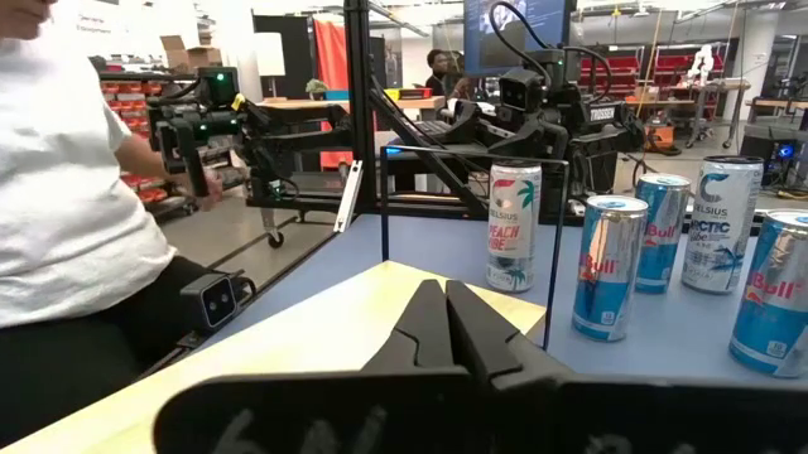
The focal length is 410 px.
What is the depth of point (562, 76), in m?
0.612
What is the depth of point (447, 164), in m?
0.807
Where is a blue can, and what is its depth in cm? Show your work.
Location: (663, 189)
Edges: (663, 174), (663, 291)
Size in pixels = 291 - 174 = 117 px
True size ≈ 14.2 cm
Depth = focal length · true size / size in pixels = 410 · 14.2 / 117 = 49.8 cm
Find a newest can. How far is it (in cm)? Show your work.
Location: (770, 333)
Edges: (768, 215), (768, 372)
Size in pixels = 372 - 215 = 157 px
True size ≈ 13.6 cm
Depth = focal length · true size / size in pixels = 410 · 13.6 / 157 = 35.5 cm
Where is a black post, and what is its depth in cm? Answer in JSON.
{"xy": [357, 27], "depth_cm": 69.1}
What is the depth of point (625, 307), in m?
0.401
